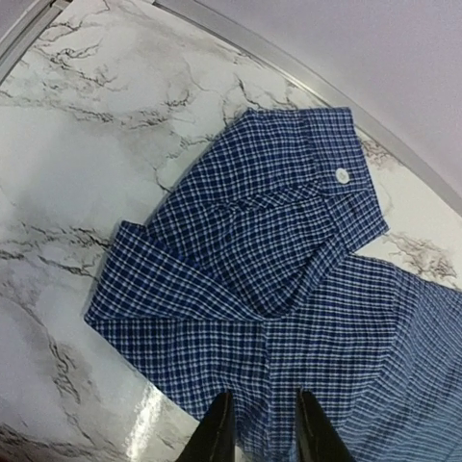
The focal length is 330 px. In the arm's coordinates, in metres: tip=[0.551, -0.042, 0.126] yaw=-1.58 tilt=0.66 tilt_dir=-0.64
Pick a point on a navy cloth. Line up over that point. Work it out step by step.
Navy cloth: pixel (269, 297)
Going straight down, the gripper lands at: (192, 338)
Offset right in the picture ≈ 0.047 m
Offset up in the picture ≈ 0.024 m
Picture right, in the arm's axes = (cos(yaw), sin(yaw)) = (cos(-1.58), sin(-1.58)) = (-0.009, -1.000)
Picture up, in the arm's axes = (-sin(yaw), cos(yaw)) = (1.000, -0.009)
Move = offset right × picture right + offset up × picture up = 0.047 × (-0.009, -1.000) + 0.024 × (1.000, -0.009) = (0.024, -0.047) m
New position = tip + move = (0.551, -0.042) + (0.024, -0.047) = (0.575, -0.089) m
Length of the move = √(0.024² + (-0.047)²) = 0.053 m
Lined up before the move (within 0.02 m)? 0.053 ≥ 0.02, so no
